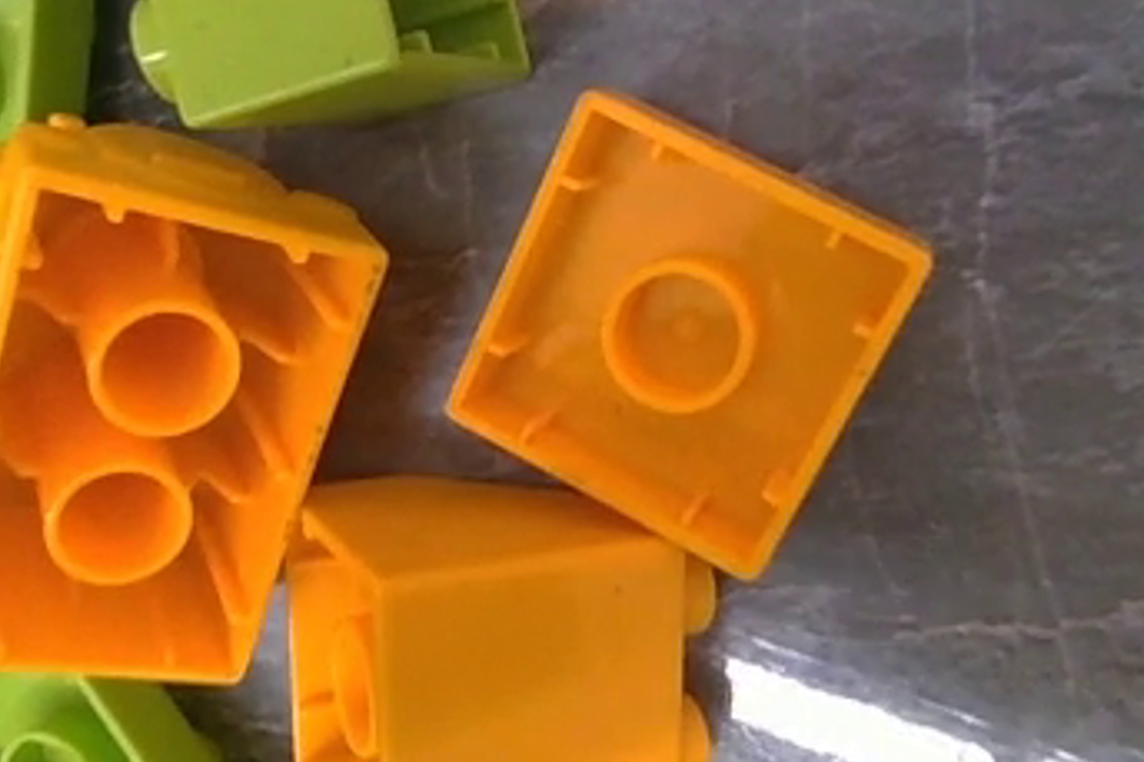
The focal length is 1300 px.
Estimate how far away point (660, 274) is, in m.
0.111
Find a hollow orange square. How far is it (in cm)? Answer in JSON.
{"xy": [693, 317], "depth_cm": 11.2}
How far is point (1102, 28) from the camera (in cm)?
10.6
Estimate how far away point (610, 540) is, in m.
0.114
